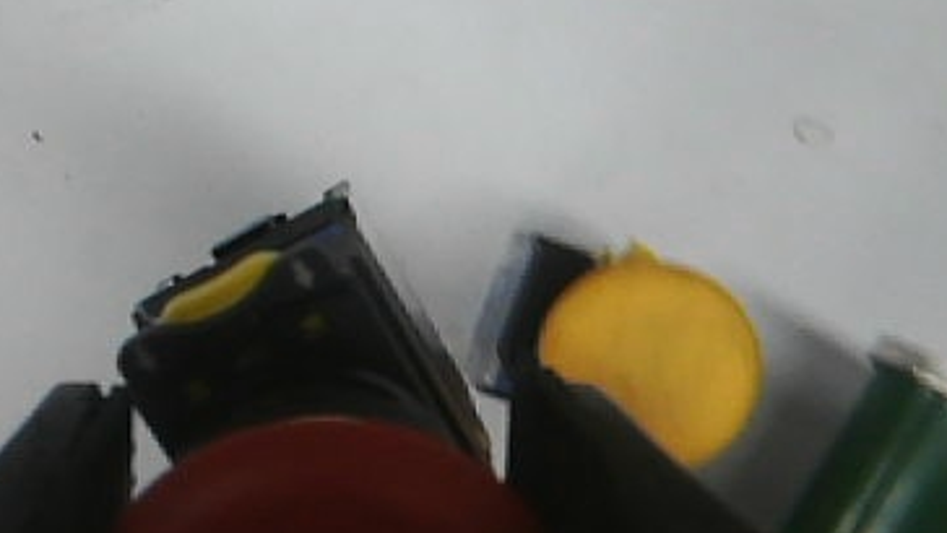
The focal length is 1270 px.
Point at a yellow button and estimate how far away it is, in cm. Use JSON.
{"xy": [646, 331], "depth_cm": 21.6}
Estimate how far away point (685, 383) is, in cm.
21.7
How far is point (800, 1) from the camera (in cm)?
29.3
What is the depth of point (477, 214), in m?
0.289
